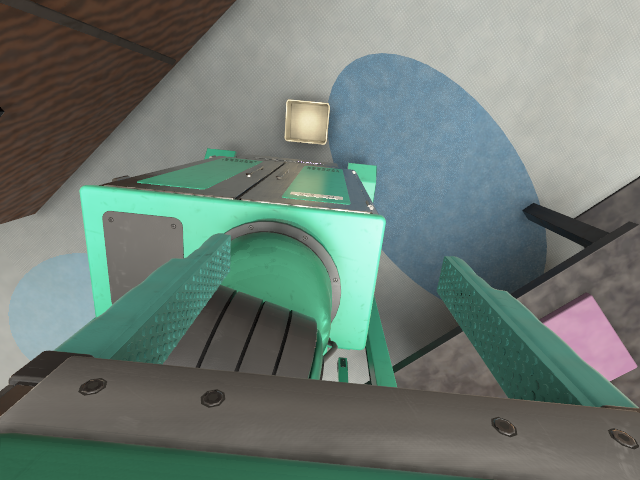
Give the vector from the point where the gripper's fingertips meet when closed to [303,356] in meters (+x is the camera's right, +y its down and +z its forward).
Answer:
(-0.021, 0.070, 0.036)

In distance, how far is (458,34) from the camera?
40.64 inches

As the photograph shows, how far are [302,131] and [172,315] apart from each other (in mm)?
1083

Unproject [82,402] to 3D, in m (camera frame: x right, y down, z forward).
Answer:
(-0.045, 0.031, 0.064)

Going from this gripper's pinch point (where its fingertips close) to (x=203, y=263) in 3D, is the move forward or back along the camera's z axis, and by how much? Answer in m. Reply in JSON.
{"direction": "back", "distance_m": 0.048}

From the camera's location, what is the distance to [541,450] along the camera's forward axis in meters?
0.06

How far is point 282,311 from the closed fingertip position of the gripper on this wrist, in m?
0.09

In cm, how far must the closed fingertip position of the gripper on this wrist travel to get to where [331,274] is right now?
20.8

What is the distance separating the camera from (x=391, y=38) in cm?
104.2

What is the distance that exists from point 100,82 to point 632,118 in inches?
62.55

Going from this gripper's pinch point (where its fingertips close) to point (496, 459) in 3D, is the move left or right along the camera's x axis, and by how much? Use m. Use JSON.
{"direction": "right", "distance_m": 0.022}

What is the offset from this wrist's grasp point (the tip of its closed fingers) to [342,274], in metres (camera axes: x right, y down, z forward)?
(0.021, 0.032, 0.251)

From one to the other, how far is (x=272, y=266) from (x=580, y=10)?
1263 millimetres

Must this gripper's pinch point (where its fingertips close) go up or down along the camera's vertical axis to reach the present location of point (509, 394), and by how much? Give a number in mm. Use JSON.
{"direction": "down", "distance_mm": 42}

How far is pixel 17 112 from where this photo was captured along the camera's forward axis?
74.1cm

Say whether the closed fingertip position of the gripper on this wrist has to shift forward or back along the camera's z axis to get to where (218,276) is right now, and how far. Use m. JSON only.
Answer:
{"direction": "back", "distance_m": 0.023}

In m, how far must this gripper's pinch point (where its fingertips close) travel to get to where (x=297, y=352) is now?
0.08

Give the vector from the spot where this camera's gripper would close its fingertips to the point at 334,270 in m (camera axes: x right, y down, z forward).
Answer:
(0.008, 0.023, 0.205)

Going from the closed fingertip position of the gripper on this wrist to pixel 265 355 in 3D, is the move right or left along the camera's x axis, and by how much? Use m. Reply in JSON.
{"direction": "left", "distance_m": 0.047}

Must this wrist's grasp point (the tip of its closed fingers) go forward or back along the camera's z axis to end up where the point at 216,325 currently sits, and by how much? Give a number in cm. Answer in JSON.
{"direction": "forward", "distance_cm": 3.3}
